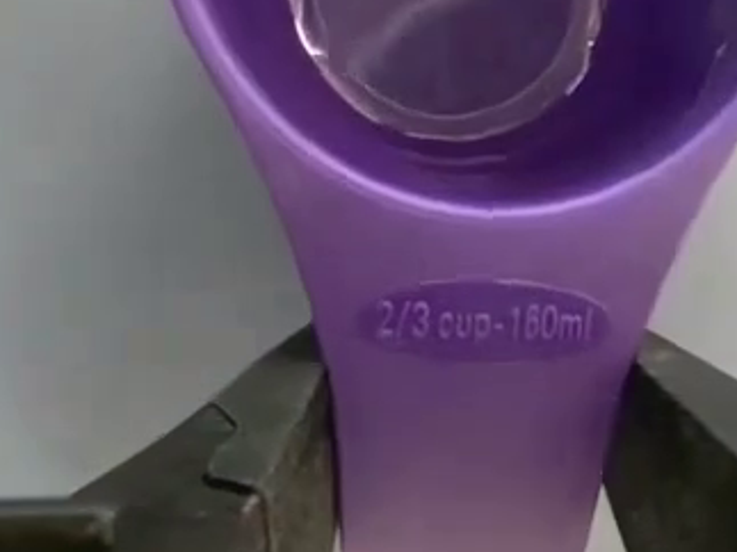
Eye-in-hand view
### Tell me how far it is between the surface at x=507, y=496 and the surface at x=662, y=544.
My estimate is 0.019 m.

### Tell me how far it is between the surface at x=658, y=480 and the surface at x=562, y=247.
My estimate is 0.028 m.

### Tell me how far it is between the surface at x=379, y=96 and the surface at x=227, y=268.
My estimate is 0.039 m.

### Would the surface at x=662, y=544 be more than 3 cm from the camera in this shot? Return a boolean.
True

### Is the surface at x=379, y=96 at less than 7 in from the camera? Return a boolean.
True

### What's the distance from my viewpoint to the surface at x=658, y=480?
Roughly 0.081 m from the viewpoint.

